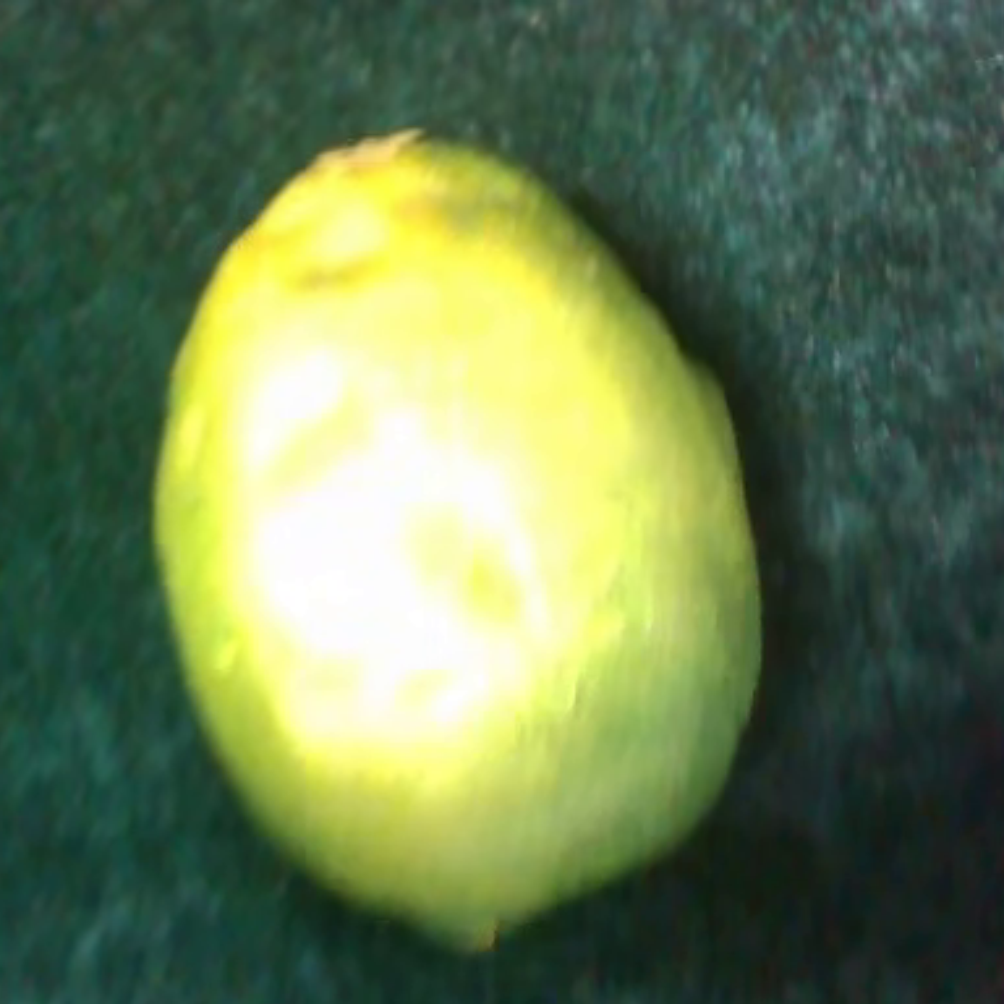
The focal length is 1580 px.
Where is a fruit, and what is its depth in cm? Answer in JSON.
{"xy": [456, 537], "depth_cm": 14.6}
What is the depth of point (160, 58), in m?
0.186
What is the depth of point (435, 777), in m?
0.153
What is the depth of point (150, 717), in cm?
20.9
